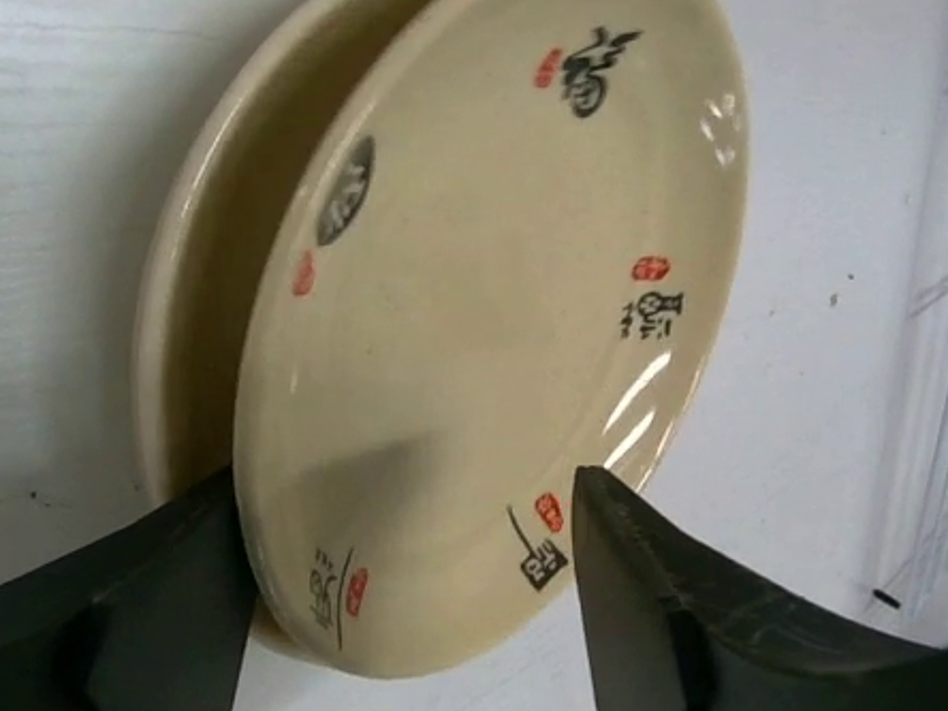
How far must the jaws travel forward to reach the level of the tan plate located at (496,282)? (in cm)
About 5.0cm.
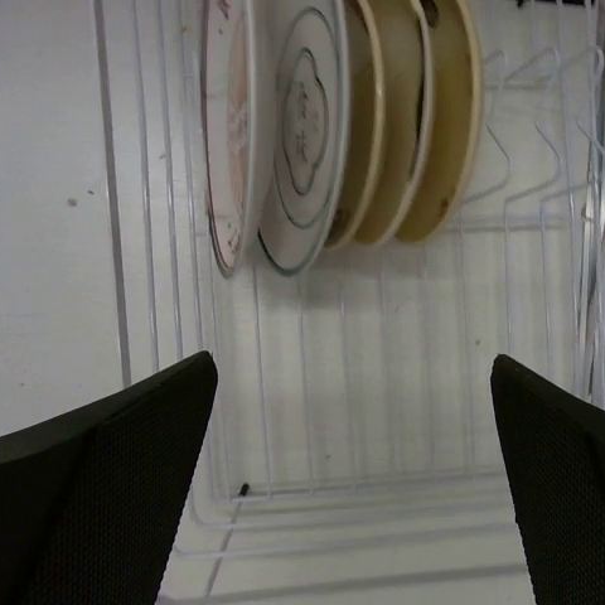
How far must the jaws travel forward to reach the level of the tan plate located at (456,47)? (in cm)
About 17.0cm.
